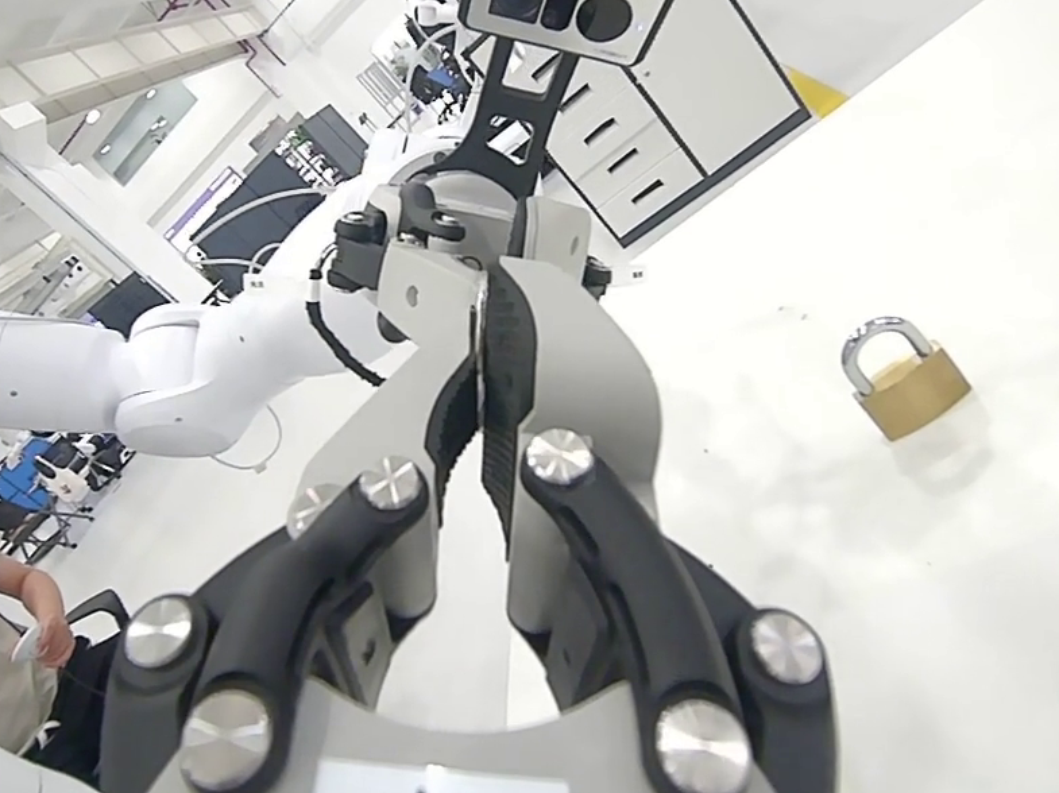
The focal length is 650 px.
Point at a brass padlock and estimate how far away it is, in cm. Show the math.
Location: (915, 389)
Opposite edges: (858, 400), (935, 347)
Span in pixels = √((935 − 858)² + (400 − 347)²) = 93 px
True span ≈ 4.0 cm
Depth = focal length × true span / span in pixels = 650 × 4.0 / 93 = 28.0 cm
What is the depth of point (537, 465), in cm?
8.8
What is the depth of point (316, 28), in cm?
619.3
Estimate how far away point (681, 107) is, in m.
2.210
